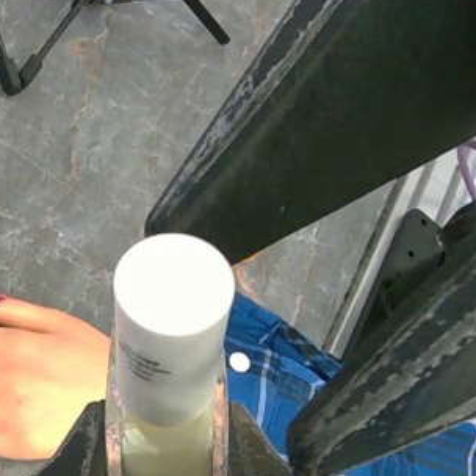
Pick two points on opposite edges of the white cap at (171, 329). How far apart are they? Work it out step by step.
Real size: about 1.4 cm
Edges: (115, 328), (225, 330)
Apparent size = sqrt((225 - 115)^2 + (330 - 328)^2) = 110 px
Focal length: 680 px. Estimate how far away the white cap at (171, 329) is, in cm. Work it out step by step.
Distance = focal length * real size / apparent size = 680 * 1.4 / 110 = 8.7 cm
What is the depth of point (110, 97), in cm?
48.0
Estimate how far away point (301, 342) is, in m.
0.438
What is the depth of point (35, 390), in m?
0.350
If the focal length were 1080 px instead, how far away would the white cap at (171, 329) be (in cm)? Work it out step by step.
Distance = focal length * real size / apparent size = 1080 * 1.4 / 110 = 13.7 cm
